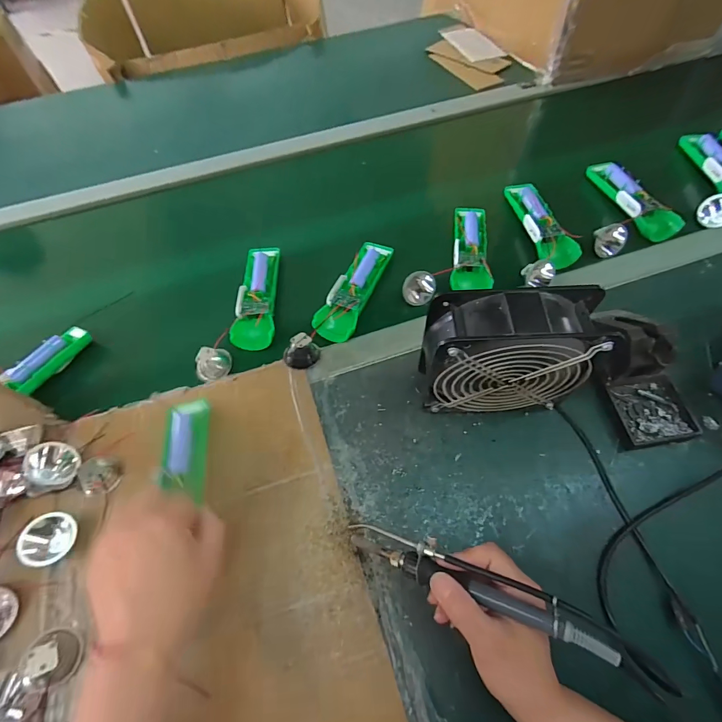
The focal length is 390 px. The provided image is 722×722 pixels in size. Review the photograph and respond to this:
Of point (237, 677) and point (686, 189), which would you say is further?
point (686, 189)

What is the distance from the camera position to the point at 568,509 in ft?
1.219

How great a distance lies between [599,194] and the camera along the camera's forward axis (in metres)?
0.536

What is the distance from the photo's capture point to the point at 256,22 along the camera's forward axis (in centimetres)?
107.4

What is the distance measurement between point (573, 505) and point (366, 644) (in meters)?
0.225

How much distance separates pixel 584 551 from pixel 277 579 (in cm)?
27.8

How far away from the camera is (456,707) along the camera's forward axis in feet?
1.000

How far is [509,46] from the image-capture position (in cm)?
68.9

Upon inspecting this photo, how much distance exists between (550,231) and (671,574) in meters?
0.460

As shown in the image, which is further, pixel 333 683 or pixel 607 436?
pixel 607 436

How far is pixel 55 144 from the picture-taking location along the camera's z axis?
0.820m

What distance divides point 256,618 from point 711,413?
0.475 m

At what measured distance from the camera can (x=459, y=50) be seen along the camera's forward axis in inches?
27.89

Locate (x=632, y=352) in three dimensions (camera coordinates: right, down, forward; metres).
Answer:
(0.263, -0.008, 0.380)

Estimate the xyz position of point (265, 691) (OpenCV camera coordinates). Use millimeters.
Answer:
(-75, 260, 309)

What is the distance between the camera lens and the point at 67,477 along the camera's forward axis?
1.256 ft

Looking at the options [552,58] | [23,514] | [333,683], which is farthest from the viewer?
[552,58]

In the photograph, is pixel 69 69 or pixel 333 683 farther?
pixel 69 69

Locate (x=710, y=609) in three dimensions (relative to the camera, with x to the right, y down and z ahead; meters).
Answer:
(0.403, 0.286, 0.452)

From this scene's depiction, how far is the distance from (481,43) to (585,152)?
272mm

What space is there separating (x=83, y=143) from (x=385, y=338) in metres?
0.830

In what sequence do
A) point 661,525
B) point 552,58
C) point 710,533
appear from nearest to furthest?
point 710,533 < point 661,525 < point 552,58

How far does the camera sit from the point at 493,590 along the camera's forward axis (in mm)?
280
